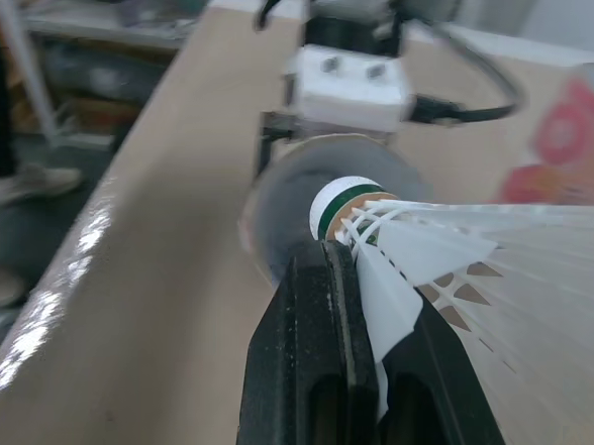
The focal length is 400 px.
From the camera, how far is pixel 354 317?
2.54 inches

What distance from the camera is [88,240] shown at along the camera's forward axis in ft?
0.922

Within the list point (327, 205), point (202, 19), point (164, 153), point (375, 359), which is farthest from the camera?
point (202, 19)

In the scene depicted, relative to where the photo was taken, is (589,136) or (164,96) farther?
(164,96)

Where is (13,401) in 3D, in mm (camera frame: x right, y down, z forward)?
(-145, 91, 206)

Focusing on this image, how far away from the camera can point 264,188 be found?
0.151 m

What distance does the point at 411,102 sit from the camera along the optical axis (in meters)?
0.191

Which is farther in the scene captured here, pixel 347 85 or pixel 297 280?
pixel 347 85

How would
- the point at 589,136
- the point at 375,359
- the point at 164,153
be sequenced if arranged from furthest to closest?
the point at 164,153 → the point at 589,136 → the point at 375,359

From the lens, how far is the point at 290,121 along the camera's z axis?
19.7cm

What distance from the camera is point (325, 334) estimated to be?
61mm

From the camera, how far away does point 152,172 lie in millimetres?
336

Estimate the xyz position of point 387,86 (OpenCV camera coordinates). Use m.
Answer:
(0.042, -0.064, 0.184)

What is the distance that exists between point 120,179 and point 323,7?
0.691ft

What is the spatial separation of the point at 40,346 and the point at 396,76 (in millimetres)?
241

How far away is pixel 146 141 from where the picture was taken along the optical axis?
14.39 inches

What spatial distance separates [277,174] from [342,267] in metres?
0.085

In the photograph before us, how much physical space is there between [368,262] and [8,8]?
1325mm

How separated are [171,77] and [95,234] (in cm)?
23.8

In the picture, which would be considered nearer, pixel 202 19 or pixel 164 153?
pixel 164 153

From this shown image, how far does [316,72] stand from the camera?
0.187 metres

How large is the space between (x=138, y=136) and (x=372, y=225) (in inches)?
13.31

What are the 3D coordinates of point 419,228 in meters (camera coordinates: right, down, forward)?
(0.025, 0.001, 0.080)
